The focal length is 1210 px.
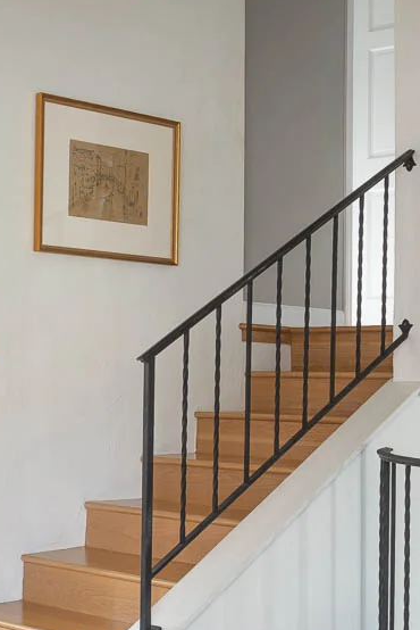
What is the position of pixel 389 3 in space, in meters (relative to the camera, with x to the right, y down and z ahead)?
(1.05, -1.81, 7.16)

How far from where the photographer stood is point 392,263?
762 cm

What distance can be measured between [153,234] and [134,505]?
1.26 meters

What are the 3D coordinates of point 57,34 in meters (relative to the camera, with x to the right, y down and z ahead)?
(-0.64, -1.18, 5.29)

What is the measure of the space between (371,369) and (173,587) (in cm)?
119

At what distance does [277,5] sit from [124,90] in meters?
1.33

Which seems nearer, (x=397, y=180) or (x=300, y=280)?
(x=397, y=180)

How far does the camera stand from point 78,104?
5.32 metres

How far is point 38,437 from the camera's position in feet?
16.8

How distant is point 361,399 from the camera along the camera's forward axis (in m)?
5.22

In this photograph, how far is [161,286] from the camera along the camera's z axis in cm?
564

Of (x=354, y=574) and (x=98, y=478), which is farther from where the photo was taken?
(x=98, y=478)

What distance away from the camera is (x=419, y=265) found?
4.99 meters

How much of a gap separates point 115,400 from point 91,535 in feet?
1.99

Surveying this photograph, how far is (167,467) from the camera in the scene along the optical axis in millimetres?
5263

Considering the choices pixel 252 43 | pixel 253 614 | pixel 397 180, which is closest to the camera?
pixel 253 614

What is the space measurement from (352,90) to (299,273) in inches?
47.3

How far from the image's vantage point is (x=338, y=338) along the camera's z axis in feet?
19.0

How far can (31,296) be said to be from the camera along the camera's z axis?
16.8 feet

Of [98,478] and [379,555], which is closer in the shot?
[379,555]

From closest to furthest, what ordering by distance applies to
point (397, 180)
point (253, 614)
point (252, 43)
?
point (253, 614) → point (397, 180) → point (252, 43)

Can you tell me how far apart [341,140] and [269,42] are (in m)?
0.73

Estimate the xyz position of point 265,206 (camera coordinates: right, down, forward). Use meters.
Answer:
(0.29, -0.56, 6.28)
